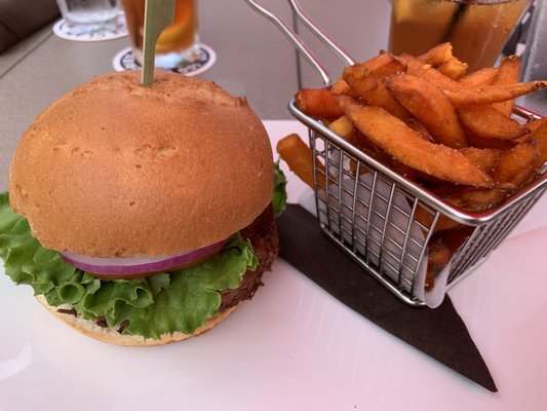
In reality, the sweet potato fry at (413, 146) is 1.3 centimeters wide.
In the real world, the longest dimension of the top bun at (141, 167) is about 10.8 centimeters.
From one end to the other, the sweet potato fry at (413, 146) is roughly 6.6 centimeters.
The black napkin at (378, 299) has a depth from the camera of 35.4 centimeters.
